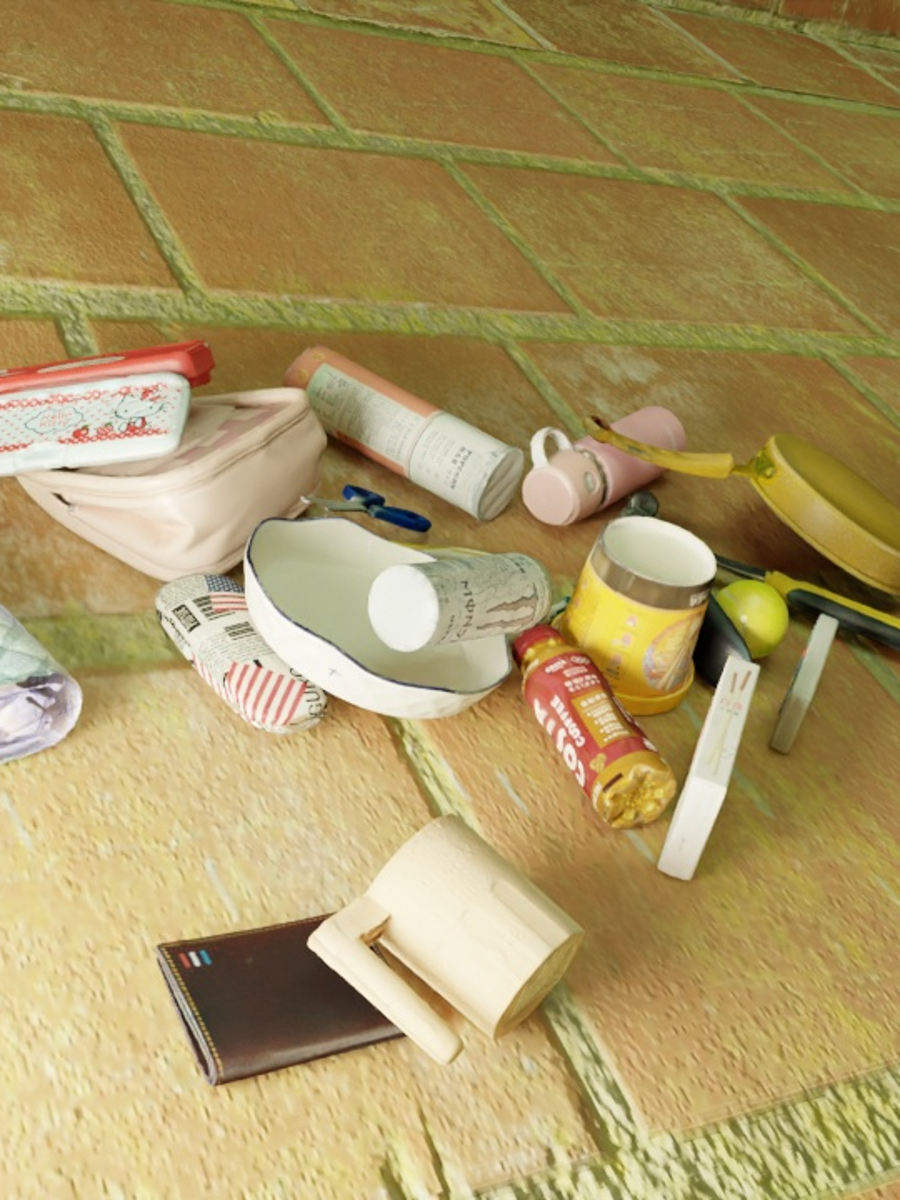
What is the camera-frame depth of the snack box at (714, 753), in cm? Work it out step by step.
Edges: (748, 658), (675, 878)
Physical size across the line of sight ≈ 16.1 cm
Apparent size = sqrt((748 - 675)^2 + (878 - 658)^2) = 232 px
Focal length ≈ 1530 px
Depth = focal length * physical size / apparent size = 1530 * 16.1 / 232 = 106.2 cm
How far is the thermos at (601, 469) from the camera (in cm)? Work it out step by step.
Edges: (522, 480), (684, 448)
Physical size across the line of sight ≈ 15.1 cm
Apparent size = sqrt((684 - 522)^2 + (480 - 448)^2) = 165 px
Depth = focal length * physical size / apparent size = 1530 * 15.1 / 165 = 140.0 cm
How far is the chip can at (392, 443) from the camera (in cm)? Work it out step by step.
Edges: (286, 372), (516, 495)
Physical size across the line of sight ≈ 22.8 cm
Apparent size = sqrt((516 - 286)^2 + (495 - 372)^2) = 261 px
Depth = focal length * physical size / apparent size = 1530 * 22.8 / 261 = 133.7 cm
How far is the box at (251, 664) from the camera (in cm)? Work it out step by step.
Edges: (177, 579), (297, 731)
Physical size across the line of sight ≈ 13.3 cm
Apparent size = sqrt((297 - 177)^2 + (731 - 579)^2) = 194 px
Depth = focal length * physical size / apparent size = 1530 * 13.3 / 194 = 104.9 cm
